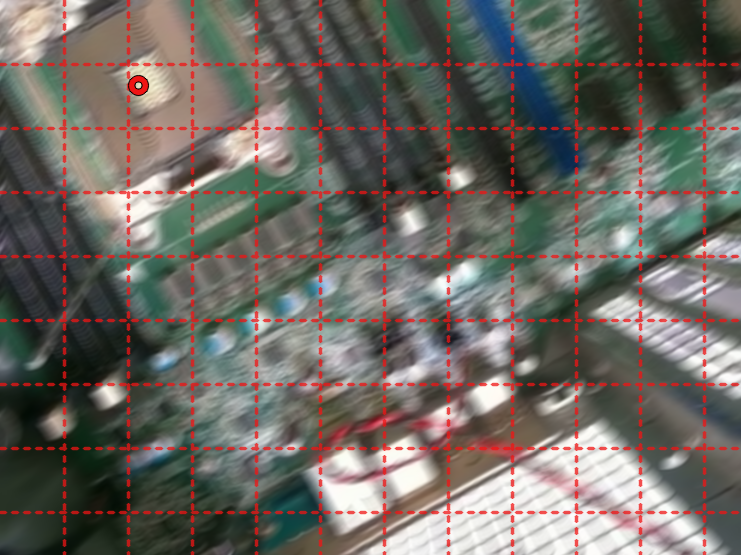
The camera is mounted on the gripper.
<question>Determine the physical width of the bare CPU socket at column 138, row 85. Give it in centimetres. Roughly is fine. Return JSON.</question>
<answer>{"result_cm": 5}</answer>
